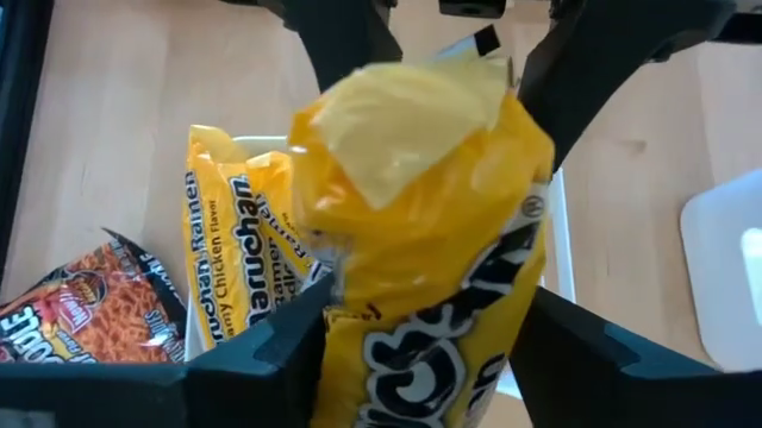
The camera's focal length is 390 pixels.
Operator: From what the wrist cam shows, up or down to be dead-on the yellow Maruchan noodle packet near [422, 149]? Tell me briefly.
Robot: Up from the camera's view.
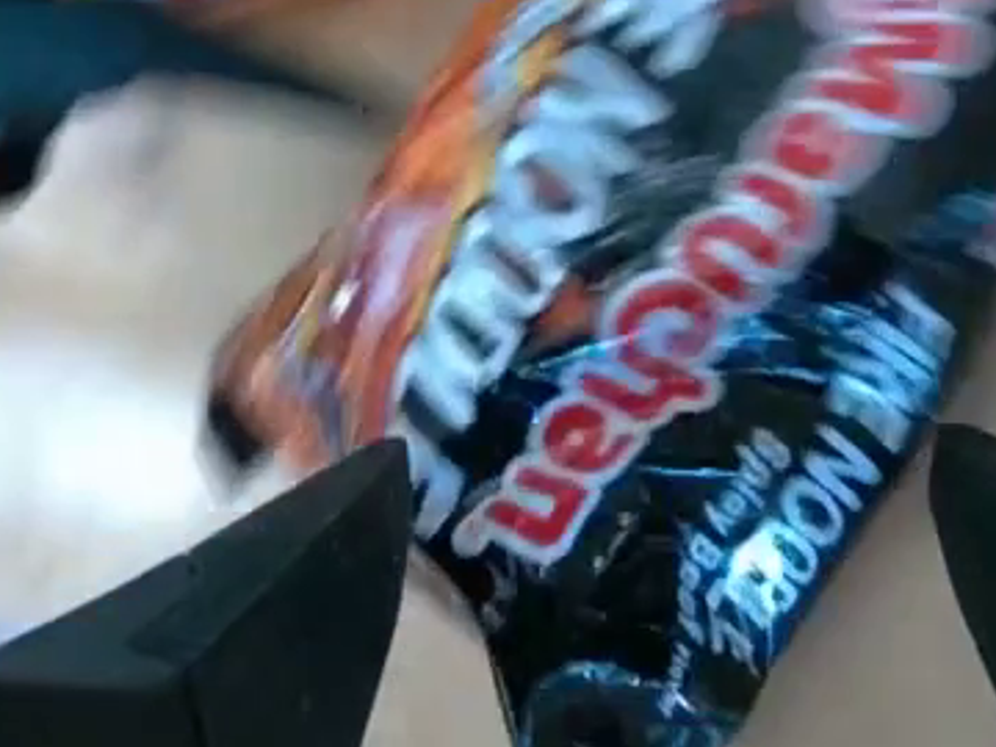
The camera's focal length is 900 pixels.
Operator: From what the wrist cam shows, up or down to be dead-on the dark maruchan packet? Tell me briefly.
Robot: Up from the camera's view.
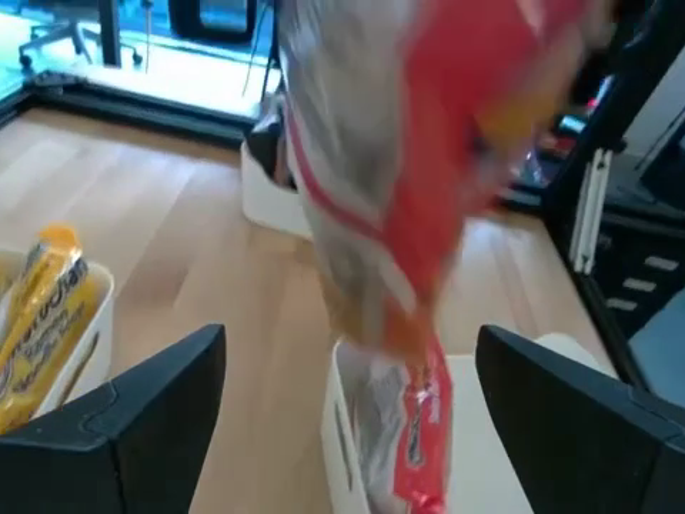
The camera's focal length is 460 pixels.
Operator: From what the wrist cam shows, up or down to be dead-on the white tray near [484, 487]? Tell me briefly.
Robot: Down from the camera's view.
